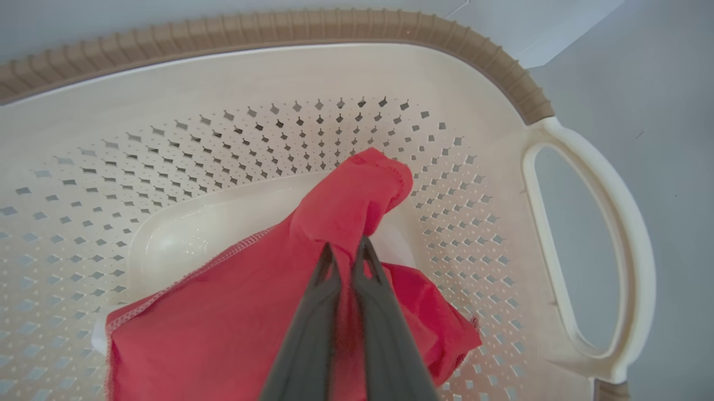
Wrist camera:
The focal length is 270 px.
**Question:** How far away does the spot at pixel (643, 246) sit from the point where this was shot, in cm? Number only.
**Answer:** 7.9

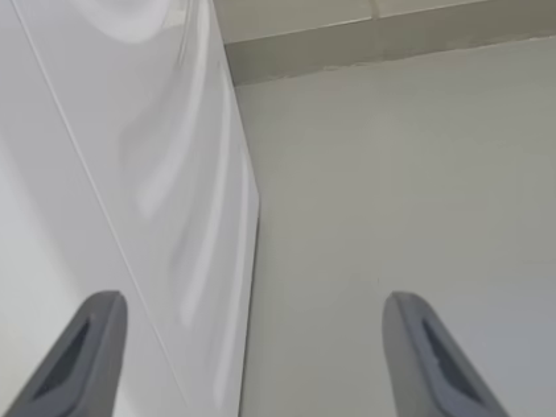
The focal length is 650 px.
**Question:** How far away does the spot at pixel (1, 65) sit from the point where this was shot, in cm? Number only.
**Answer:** 22.1

